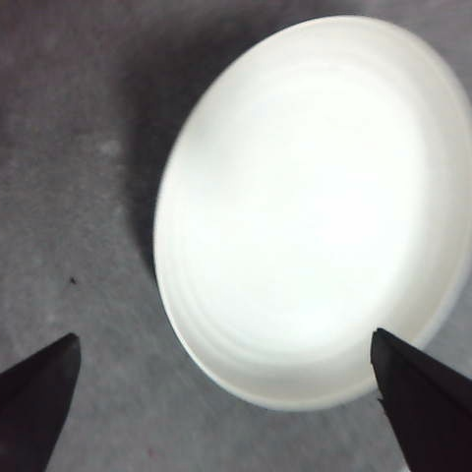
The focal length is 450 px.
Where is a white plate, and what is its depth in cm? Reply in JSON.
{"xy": [319, 206], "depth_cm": 25.4}
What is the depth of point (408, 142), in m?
0.27
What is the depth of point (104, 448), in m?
0.24
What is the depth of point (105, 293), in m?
0.23
